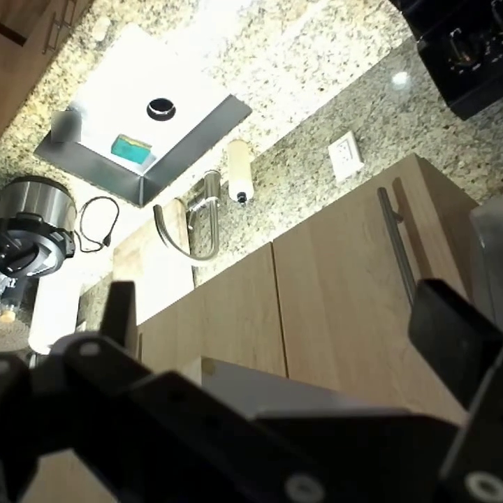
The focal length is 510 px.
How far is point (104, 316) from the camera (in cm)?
13.2
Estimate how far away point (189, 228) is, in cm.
154.2
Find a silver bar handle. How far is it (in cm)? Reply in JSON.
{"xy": [390, 217], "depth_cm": 61.9}
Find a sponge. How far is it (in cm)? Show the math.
Location: (130, 149)
Edges: (113, 142), (147, 155)
Apparent span = √((147 - 113)² + (155 - 142)²) = 36 px
True span ≈ 11.4 cm
Distance from the camera = focal length × true span / apparent span = 510 × 11.4 / 36 = 161.5 cm
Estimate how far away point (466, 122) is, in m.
0.958
